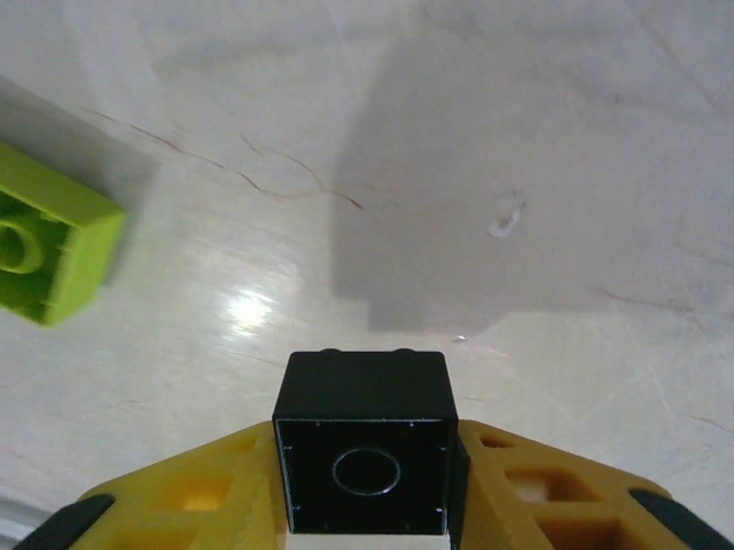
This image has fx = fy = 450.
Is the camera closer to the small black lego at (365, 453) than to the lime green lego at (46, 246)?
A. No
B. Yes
B
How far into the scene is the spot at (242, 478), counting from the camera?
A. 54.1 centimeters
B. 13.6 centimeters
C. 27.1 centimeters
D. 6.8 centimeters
D
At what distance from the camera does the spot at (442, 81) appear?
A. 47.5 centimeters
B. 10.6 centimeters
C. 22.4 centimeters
B
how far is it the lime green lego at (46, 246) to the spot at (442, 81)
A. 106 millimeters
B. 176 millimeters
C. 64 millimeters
A
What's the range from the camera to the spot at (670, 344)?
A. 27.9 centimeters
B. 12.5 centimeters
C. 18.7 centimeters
B
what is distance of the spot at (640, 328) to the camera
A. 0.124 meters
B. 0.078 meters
A
